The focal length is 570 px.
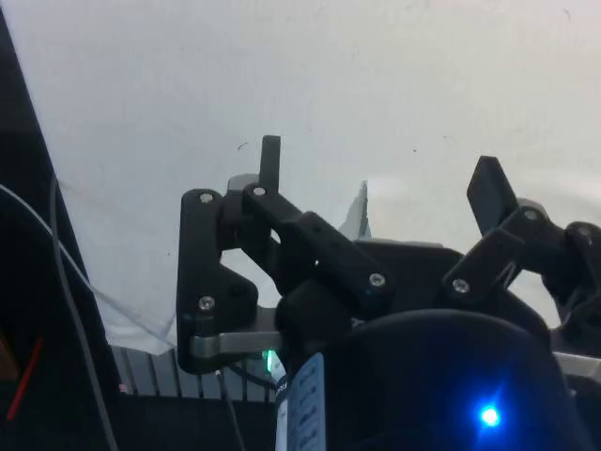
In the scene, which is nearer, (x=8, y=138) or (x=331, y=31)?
(x=331, y=31)

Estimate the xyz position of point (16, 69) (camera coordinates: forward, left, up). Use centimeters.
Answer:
(59.6, 29.6, 17.1)

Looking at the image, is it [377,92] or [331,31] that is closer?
[331,31]

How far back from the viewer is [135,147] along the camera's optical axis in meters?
0.661

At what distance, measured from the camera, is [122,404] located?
108.5 centimetres

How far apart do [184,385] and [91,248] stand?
14.26 inches

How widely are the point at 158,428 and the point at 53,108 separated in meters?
0.740

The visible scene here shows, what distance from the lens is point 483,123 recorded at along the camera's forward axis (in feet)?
2.036

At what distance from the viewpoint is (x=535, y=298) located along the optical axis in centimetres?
81.1

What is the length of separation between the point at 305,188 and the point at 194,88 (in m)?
0.177

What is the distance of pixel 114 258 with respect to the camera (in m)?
0.799

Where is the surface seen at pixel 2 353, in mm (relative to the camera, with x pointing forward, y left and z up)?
(1267, 659, -260)

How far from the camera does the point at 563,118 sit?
61.3 cm

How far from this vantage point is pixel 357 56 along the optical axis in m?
0.571

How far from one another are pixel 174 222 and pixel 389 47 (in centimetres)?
35.1

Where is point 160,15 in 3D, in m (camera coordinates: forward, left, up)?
(0.548, 0.135, 0.209)

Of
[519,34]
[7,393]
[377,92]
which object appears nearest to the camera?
[519,34]

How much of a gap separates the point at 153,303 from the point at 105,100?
1.161ft

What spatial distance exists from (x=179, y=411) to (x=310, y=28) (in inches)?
31.50

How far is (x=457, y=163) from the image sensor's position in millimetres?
659

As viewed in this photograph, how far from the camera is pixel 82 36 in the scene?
0.567 metres

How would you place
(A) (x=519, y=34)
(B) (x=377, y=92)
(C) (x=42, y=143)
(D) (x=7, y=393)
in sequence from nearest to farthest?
(A) (x=519, y=34) → (B) (x=377, y=92) → (C) (x=42, y=143) → (D) (x=7, y=393)

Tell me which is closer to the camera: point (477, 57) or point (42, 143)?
point (477, 57)
